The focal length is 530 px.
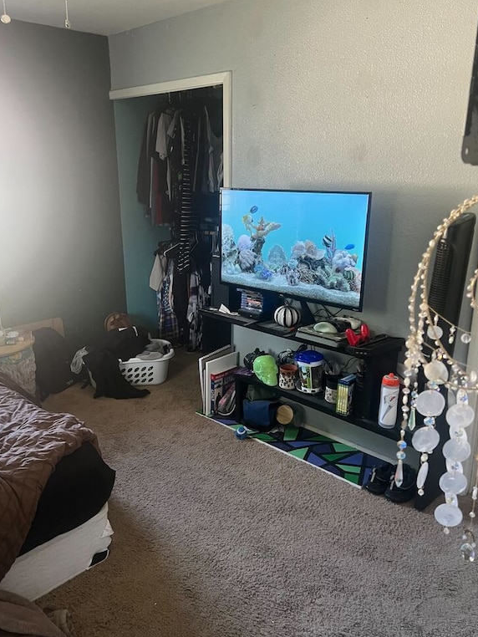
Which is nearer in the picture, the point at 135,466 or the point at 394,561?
the point at 394,561

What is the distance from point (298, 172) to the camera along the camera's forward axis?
287cm

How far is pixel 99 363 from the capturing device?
3565mm

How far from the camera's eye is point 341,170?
2.70 m

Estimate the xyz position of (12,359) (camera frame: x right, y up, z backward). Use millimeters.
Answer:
(-1409, -252, -3252)

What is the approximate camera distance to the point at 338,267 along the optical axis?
8.55ft

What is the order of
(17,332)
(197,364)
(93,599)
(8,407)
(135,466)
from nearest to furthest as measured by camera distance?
(93,599) → (8,407) → (135,466) → (17,332) → (197,364)

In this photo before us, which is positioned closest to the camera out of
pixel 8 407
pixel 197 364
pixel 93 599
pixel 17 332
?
pixel 93 599

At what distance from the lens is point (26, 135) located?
11.6 feet

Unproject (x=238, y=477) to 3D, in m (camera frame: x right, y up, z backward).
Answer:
(0.00, -0.80, -2.64)

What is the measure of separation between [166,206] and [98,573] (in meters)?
2.88

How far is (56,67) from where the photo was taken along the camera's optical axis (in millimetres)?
3607

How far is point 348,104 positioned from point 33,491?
221cm

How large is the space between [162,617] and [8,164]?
2.95 m

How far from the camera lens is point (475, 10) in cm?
214

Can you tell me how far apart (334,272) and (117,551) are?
1601mm

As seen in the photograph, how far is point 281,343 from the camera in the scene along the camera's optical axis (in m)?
3.18

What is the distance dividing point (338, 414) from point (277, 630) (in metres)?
1.11

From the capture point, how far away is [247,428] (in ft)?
10.2

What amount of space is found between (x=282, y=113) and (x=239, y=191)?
1.58 feet

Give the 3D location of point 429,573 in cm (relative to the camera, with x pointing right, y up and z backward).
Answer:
(73, -98, -204)

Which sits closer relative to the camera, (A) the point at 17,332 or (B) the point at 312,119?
(B) the point at 312,119
